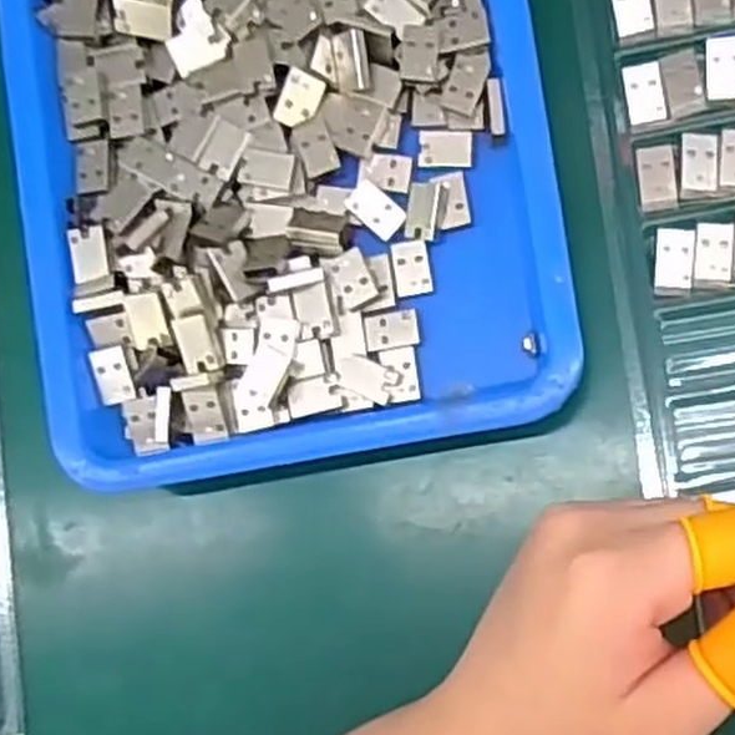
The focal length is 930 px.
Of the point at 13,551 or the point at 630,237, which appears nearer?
the point at 630,237

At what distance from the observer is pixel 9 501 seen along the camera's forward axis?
1.157 ft

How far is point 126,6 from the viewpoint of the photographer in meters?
0.341

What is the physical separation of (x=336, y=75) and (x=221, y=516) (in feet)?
0.498

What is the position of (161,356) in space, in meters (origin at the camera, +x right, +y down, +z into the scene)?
(-0.064, -0.002, 0.319)

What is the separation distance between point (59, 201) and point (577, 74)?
0.577ft

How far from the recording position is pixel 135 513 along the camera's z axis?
0.338 meters

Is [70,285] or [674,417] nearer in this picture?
[674,417]

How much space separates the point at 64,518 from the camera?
0.346 metres

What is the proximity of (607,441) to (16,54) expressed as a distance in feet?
0.759

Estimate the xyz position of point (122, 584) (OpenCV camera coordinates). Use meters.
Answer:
(-0.083, 0.077, 0.335)

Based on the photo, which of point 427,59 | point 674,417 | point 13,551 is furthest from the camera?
point 13,551

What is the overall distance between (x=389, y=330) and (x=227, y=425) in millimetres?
62

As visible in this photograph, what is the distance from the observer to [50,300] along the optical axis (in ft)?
1.087

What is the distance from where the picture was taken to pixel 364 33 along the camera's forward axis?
0.320 meters

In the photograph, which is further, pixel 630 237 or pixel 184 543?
pixel 184 543

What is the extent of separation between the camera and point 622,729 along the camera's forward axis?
8.00 inches

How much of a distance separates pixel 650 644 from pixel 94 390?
0.205 metres

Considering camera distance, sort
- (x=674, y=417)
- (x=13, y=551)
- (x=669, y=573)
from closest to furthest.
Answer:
(x=669, y=573) → (x=674, y=417) → (x=13, y=551)

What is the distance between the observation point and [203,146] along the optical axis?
1.095 feet

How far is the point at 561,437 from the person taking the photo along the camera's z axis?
11.74 inches

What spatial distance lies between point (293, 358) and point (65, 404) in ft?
0.247

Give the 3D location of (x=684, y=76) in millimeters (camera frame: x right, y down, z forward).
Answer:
(102, -92, 296)
